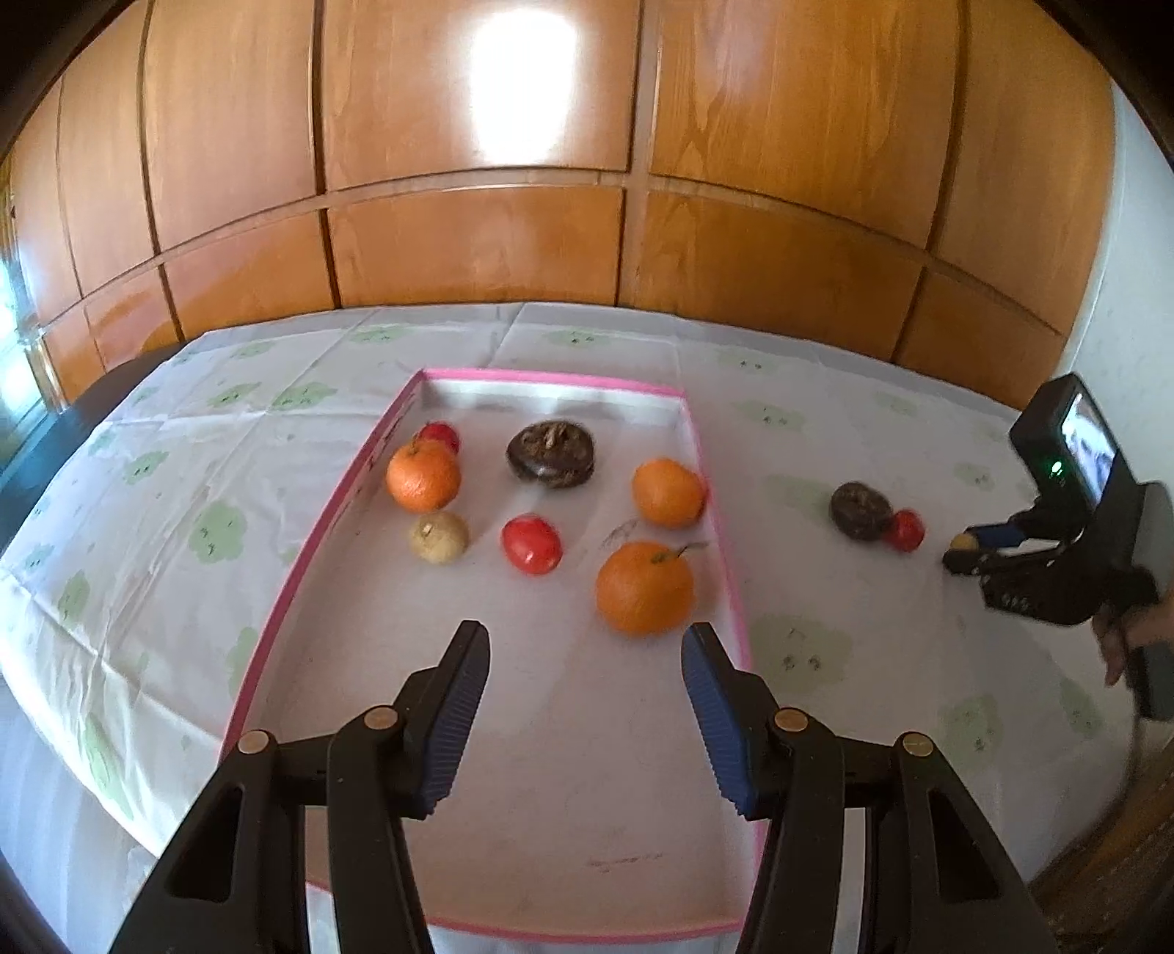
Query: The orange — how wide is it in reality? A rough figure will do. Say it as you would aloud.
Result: Thirty-nine millimetres.
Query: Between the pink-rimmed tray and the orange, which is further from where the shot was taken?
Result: The orange.
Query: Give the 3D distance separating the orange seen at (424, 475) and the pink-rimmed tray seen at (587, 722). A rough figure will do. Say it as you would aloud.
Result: One hundred thirty-seven millimetres.
